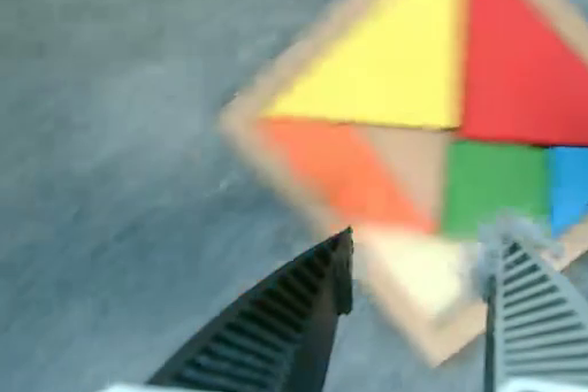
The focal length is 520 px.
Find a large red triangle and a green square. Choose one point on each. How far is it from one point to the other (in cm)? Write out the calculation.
Large red triangle: pixel (532, 93), depth ≈ 17.8 cm
Green square: pixel (490, 177), depth ≈ 18.1 cm
Gap in the image plane ≈ 3.2 cm
Depth gap = 18.1 − 17.8 = 0.3 cm
Total distance = √(gap in the image plane² + depth gap²) = √(3.2² + 0.3²) = 3.2 cm
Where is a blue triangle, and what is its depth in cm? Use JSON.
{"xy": [586, 174], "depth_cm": 17.8}
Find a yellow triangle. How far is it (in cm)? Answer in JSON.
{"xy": [391, 71], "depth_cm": 18.3}
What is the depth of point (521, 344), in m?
0.088
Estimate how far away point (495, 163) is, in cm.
18.1
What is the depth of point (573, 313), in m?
0.094
